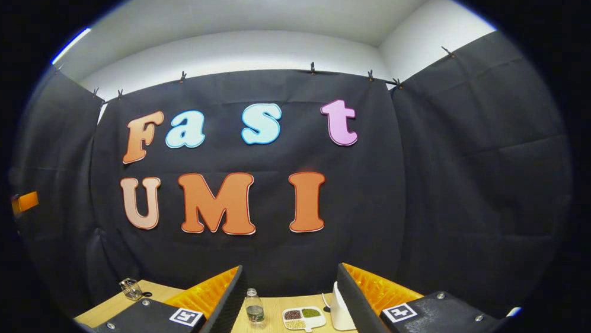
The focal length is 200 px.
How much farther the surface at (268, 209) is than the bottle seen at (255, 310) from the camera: 374 mm.
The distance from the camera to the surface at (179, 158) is 753 mm.
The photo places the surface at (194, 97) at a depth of 828 mm.
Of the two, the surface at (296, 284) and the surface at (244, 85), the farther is the surface at (244, 85).
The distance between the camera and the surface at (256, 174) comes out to 785 mm.
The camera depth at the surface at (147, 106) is 781 mm.
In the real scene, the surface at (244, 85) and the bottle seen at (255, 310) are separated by 1073 mm, point to point.
